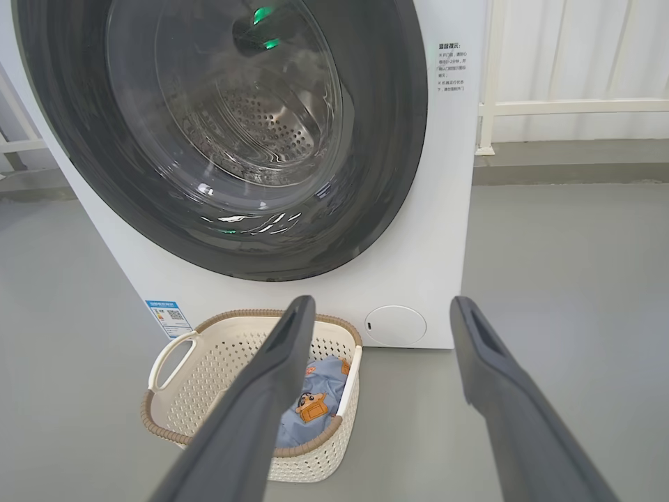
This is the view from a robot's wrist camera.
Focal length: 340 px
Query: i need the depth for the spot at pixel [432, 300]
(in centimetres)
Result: 52.5 centimetres
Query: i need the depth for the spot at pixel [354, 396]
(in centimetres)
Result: 43.8 centimetres
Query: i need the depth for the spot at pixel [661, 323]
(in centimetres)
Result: 57.0 centimetres
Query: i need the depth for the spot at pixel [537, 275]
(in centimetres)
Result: 73.2 centimetres
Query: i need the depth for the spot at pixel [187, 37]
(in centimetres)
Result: 40.8 centimetres
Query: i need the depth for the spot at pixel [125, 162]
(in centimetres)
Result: 47.5 centimetres
